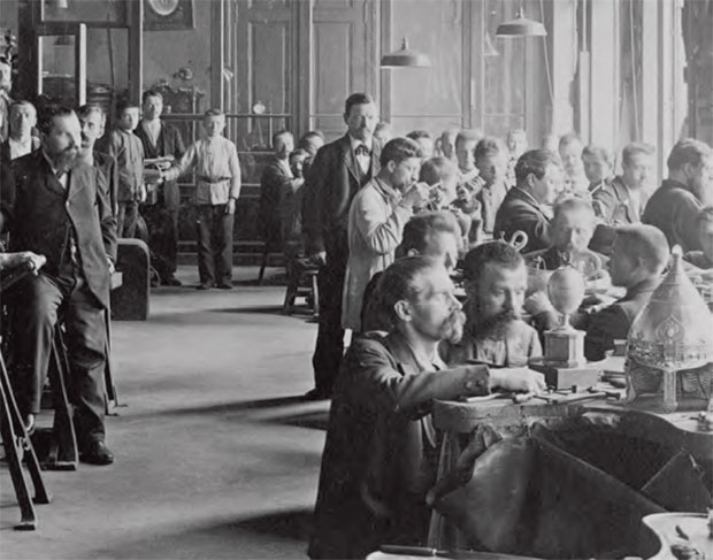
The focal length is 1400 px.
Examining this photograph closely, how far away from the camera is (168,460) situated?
5.91 meters

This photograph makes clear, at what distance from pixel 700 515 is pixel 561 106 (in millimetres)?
12510

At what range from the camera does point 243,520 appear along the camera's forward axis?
4941 mm

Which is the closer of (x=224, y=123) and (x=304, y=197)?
(x=304, y=197)

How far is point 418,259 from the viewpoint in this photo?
11.5ft

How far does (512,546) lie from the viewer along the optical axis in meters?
2.98

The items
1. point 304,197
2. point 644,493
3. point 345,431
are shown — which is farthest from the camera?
point 304,197

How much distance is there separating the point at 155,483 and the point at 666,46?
6706 millimetres

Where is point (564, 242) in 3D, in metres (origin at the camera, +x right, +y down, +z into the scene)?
(0.81, -0.15, 5.46)

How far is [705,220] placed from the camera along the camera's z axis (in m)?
6.52

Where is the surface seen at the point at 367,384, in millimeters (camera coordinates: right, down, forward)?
(26, 249, 3334)

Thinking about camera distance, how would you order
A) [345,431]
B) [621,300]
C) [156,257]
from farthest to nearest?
[156,257] → [621,300] → [345,431]

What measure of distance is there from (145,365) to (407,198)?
299 centimetres

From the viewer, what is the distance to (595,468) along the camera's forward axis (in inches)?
115

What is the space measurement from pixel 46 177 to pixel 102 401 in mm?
966

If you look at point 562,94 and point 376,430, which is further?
point 562,94

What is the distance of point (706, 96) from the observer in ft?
23.7

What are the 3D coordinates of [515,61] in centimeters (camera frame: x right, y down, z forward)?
(175, -240, 1541)

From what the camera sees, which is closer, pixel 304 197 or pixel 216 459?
pixel 216 459

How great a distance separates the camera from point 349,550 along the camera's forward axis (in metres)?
3.40

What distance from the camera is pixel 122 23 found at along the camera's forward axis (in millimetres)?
11758

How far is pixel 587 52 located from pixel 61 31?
16.0 ft

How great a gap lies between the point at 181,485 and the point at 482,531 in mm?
2701
